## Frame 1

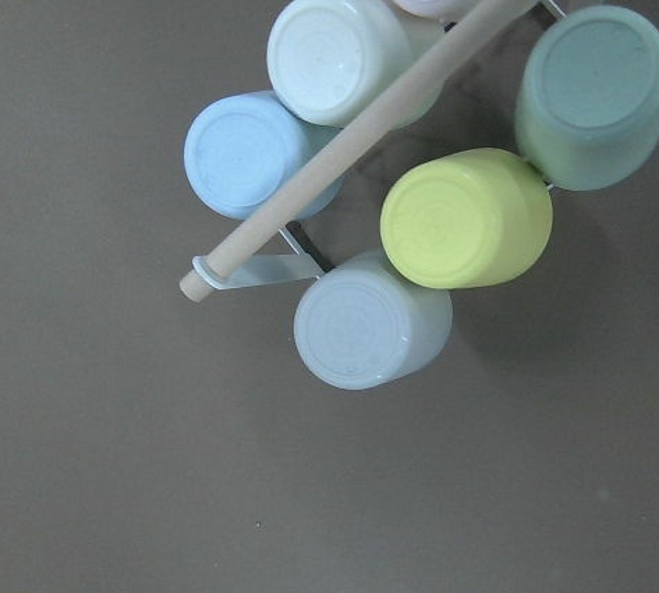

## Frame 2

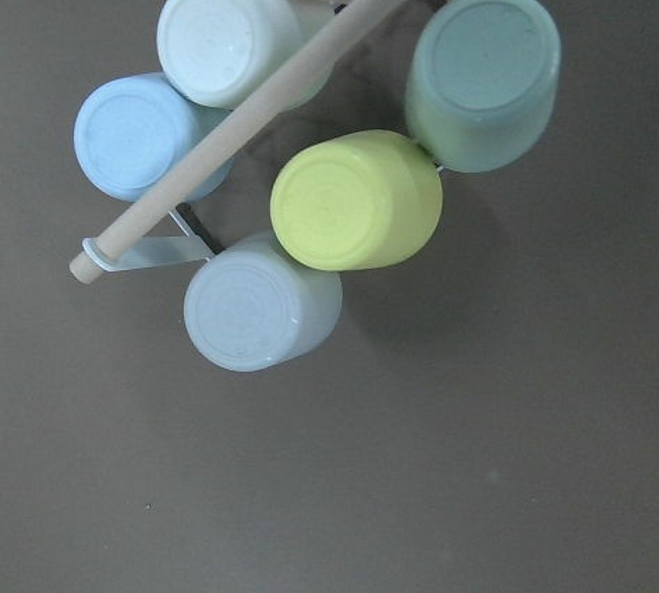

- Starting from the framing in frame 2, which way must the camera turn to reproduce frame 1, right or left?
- left
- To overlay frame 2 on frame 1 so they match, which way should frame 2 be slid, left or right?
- right
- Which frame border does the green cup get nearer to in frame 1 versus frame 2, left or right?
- right
